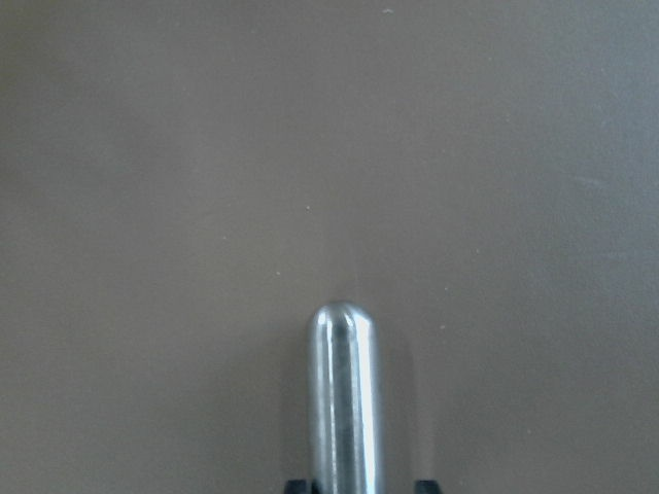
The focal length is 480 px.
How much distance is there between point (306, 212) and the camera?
0.178 meters

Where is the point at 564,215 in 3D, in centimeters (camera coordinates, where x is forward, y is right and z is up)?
(17.4, 8.5, 1.2)

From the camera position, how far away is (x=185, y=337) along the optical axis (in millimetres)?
174

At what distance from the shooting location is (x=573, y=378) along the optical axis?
16.5cm

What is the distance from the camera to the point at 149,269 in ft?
0.583

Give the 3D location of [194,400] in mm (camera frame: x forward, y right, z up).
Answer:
(170, -48, -54)

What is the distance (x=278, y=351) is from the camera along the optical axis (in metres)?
0.171

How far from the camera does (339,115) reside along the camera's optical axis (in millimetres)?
183

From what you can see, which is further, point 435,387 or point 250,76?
point 250,76

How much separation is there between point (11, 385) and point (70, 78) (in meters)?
0.119

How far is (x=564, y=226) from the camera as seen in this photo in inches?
6.82

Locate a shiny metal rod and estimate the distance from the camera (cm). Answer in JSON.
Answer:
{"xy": [345, 400], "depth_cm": 15.9}

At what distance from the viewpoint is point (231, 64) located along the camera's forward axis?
7.39 inches

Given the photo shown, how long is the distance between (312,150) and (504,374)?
0.106m

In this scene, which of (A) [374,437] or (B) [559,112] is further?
(B) [559,112]

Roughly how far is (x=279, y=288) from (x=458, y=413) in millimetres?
76

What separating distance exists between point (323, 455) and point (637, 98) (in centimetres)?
17.2
